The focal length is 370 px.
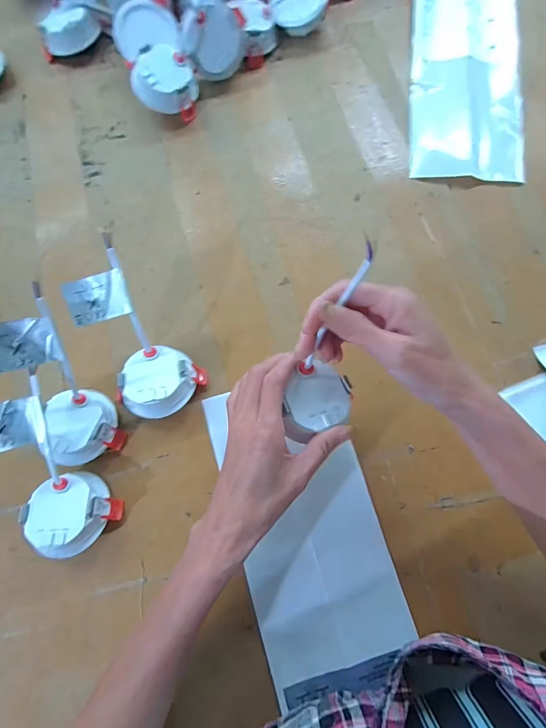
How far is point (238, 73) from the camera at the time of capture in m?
0.465

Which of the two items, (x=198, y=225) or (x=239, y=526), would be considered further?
(x=198, y=225)

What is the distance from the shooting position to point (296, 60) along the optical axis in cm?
47.3

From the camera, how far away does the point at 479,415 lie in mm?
253

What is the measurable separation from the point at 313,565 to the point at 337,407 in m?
0.151

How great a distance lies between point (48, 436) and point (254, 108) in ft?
1.419

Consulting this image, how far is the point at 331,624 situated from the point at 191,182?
47.3 centimetres

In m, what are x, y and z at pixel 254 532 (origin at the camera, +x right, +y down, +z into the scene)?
(-0.013, 0.121, 0.267)

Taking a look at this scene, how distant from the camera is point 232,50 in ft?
1.438

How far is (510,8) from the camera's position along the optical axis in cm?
47.1

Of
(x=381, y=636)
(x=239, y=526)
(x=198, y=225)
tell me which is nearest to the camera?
(x=239, y=526)

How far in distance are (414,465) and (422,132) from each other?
15.03 inches

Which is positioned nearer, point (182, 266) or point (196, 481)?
point (196, 481)

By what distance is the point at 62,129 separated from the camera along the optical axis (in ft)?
1.486

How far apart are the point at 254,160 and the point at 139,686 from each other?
0.498m

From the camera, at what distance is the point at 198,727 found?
1.017ft

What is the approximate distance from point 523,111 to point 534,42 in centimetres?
10.5

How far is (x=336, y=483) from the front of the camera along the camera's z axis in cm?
35.0

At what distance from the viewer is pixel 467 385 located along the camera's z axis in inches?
9.86

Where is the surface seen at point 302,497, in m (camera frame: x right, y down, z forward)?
(0.028, 0.125, 0.347)

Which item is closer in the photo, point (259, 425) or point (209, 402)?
point (259, 425)

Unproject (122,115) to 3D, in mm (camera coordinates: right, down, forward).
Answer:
(-185, -306, 457)

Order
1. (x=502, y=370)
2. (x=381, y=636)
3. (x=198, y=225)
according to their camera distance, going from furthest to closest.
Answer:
(x=198, y=225) > (x=502, y=370) > (x=381, y=636)
